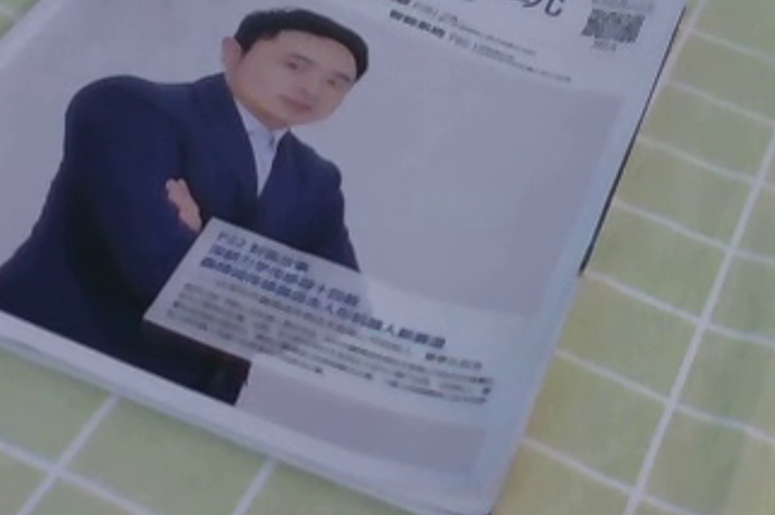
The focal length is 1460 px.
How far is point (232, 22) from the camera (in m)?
0.53
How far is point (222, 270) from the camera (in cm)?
45.3
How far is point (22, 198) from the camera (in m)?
0.46
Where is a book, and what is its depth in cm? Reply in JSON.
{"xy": [277, 179], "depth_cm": 48.3}
